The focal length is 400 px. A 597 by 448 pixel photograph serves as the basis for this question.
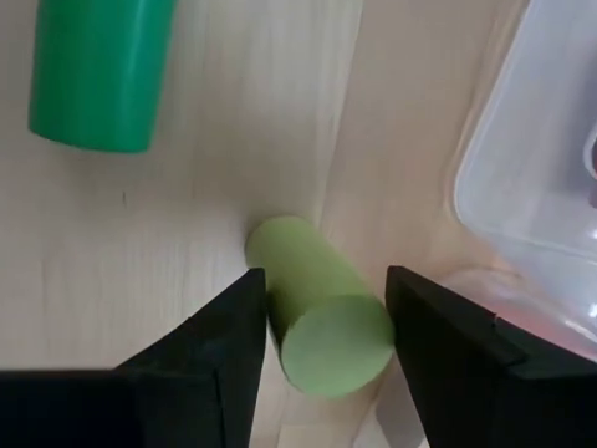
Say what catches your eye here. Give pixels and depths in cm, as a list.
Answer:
- lime cylinder (319, 305): 9.1 cm
- dark green cylinder (100, 69): 9.3 cm

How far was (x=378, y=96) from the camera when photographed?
14.1cm

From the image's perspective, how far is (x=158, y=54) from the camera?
0.103 metres

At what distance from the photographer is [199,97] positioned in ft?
0.419

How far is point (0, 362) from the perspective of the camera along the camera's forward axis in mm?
143

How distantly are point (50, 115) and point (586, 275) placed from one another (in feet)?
0.727

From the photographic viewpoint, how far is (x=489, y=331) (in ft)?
0.231

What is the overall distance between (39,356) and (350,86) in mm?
148

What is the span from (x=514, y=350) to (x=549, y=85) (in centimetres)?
12.9

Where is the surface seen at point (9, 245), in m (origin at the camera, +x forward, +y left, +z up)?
(0.130, 0.095, -0.007)

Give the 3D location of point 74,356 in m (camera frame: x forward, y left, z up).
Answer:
(0.149, 0.085, -0.050)

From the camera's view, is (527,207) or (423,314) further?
(527,207)

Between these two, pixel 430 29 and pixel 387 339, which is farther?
pixel 430 29

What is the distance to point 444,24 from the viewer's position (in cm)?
13.7

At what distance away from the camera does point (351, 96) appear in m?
0.139

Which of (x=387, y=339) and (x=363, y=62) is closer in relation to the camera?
(x=387, y=339)

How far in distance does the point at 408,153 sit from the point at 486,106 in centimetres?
3.4

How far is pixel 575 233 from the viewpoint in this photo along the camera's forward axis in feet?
0.594
